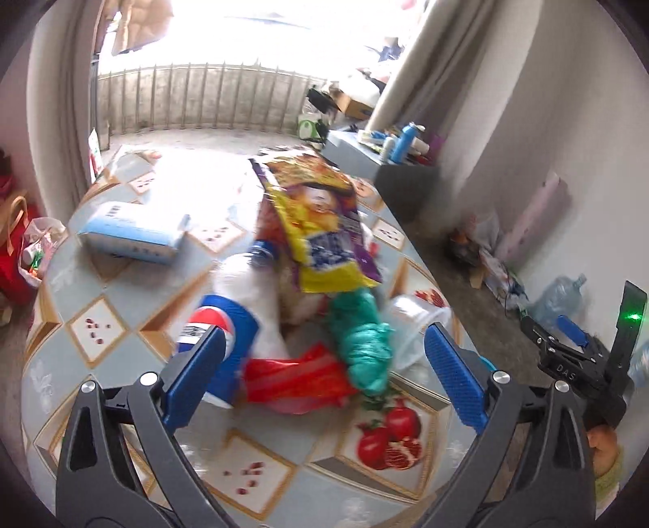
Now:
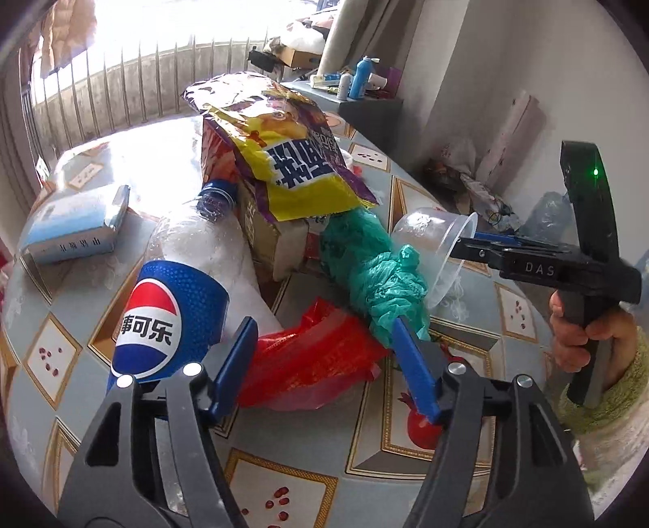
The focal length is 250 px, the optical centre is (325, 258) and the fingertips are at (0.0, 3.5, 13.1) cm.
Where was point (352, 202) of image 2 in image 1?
[358, 285]
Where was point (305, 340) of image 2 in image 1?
[301, 369]
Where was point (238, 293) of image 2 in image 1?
[264, 327]
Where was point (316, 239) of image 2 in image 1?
[327, 302]
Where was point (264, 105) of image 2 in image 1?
[311, 195]
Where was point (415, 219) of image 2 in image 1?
[402, 303]
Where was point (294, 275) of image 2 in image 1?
[306, 324]
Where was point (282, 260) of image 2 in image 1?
[300, 312]
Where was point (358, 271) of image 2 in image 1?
[348, 332]
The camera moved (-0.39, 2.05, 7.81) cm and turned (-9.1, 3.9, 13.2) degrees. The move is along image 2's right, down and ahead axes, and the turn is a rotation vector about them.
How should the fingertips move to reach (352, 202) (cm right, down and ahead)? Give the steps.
Match in image 1: (358, 285)
Lens distortion: small
Corrected for the turn = (358, 285) rotated by (9.1, -3.9, -13.2) degrees = (342, 239)
Disparity in y = 239 − 202 = 37 px
Pixels from centre = 239 − 258 = -19 px
Depth = (focal length × move down − pixels from centre × move ahead) / disparity = (250 × 2.05 − (-19) × 7.81) / 37 = (512.5 − (-148.39)) / 37 = 660.89 / 37 = 17.9 cm
Right of the camera = (x − centre x) × depth / focal length = (352 − 325) × 17.9 / 250 = 1.9 cm
Down from the camera = (y − centre y) × depth / focal length = (202 − 258) × 17.9 / 250 = -4.0 cm
Offset = (right, down, depth) − fingertips = (1.9, -4.0, 17.9) − (0.0, 3.5, 13.1) = (1.9, -7.5, 4.8) cm
Would closing now pinch that exact spot? no
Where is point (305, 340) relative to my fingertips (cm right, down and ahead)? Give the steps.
Match in image 1: (301, 369)
Lens distortion: too large to triangulate
Depth ≈ 13.8 cm
Right of the camera ≈ -1.2 cm
Down from the camera ≈ 4.7 cm
Offset = (right, down, depth) − fingertips = (-1.2, 4.7, 13.8) − (0.0, 3.5, 13.1) = (-1.2, 1.2, 0.7) cm
Would closing now pinch that exact spot? maybe
